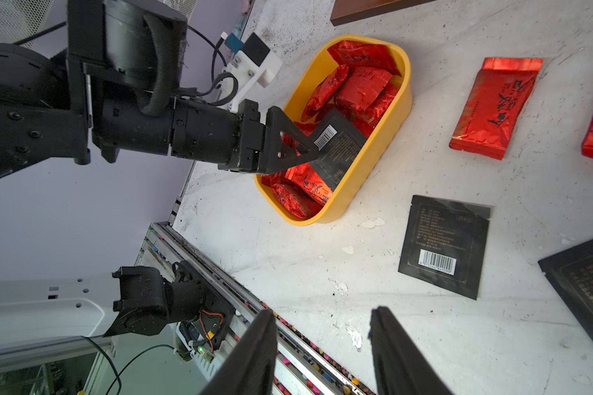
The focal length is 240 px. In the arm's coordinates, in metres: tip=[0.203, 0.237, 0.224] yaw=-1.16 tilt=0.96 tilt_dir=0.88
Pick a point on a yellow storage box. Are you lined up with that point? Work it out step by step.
Yellow storage box: at (360, 177)
Going straight down, the gripper lands at: (425, 295)
Offset right in the image ≈ -0.055 m
Offset up in the image ≈ 0.132 m
Image right, in the arm's axes = (cos(yaw), sin(yaw)) = (cos(-1.16), sin(-1.16)) = (0.399, -0.917)
Image up, in the arm's axes = (-sin(yaw), cos(yaw)) = (0.917, 0.399)
Move = offset right × image right + offset up × image up = -0.055 × (0.399, -0.917) + 0.132 × (0.917, 0.399) = (0.099, 0.103) m
Target = tip + move = (0.203, 0.237) + (0.099, 0.103) = (0.302, 0.340) m
Distance to move = √(0.099² + 0.103²) = 0.143 m
Lined up (within 0.02 m)? 0.143 ≥ 0.02, so no
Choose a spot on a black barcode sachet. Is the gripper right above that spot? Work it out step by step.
Black barcode sachet: at (338, 145)
Going straight down, the gripper lands at: (425, 295)
Offset right in the image ≈ -0.077 m
Offset up in the image ≈ 0.175 m
Image right, in the arm's axes = (cos(yaw), sin(yaw)) = (cos(-1.16), sin(-1.16)) = (0.399, -0.917)
Image up, in the arm's axes = (-sin(yaw), cos(yaw)) = (0.917, 0.399)
Move = offset right × image right + offset up × image up = -0.077 × (0.399, -0.917) + 0.175 × (0.917, 0.399) = (0.130, 0.140) m
Target = tip + move = (0.203, 0.237) + (0.130, 0.140) = (0.333, 0.377) m
Distance to move = √(0.130² + 0.140²) = 0.191 m
Lined up (within 0.02 m)? 0.191 ≥ 0.02, so no
